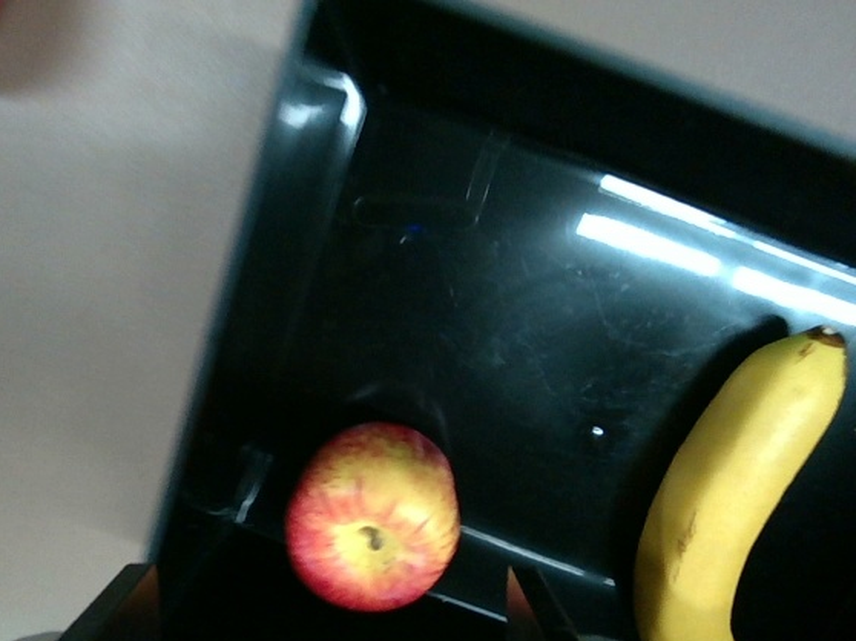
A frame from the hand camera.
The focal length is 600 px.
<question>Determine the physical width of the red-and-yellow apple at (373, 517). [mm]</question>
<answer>Close to 69 millimetres.</answer>
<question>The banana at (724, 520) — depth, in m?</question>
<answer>The banana at (724, 520) sits about 0.239 metres away.</answer>
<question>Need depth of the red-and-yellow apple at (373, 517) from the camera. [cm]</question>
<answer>It's 22.5 centimetres away.</answer>
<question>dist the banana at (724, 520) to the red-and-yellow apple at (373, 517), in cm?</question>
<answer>Just about 14.3 centimetres.</answer>
